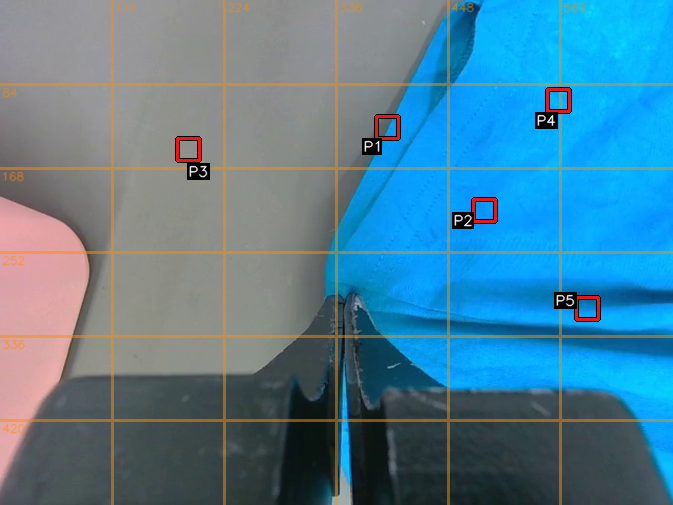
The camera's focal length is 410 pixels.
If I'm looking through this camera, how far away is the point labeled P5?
16.2 cm
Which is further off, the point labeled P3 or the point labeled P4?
The point labeled P3
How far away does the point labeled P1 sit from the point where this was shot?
17.2 cm
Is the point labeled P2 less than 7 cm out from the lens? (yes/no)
No
